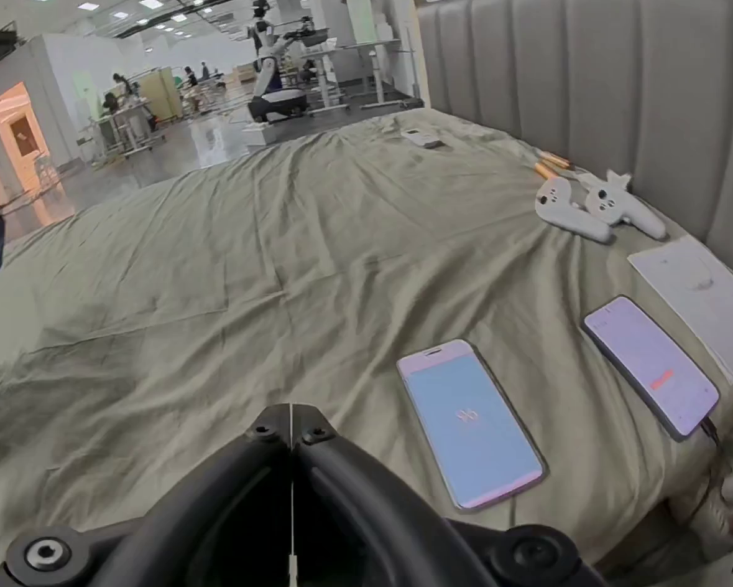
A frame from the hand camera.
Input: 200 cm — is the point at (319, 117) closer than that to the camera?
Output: nope
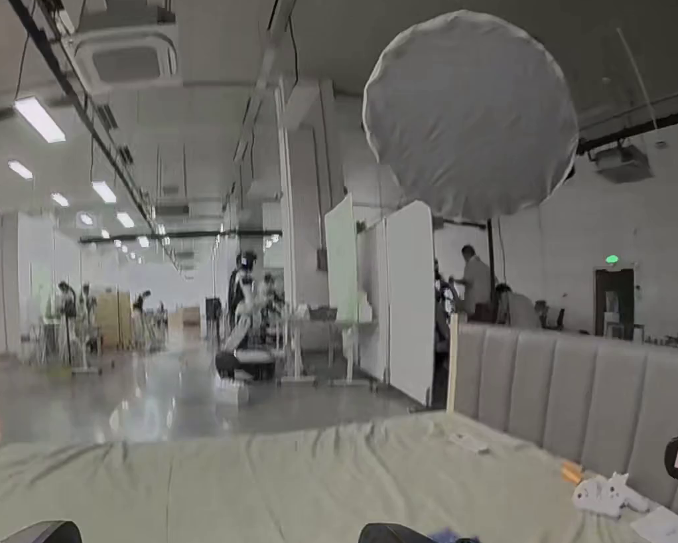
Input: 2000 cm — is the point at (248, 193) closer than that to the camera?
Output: yep
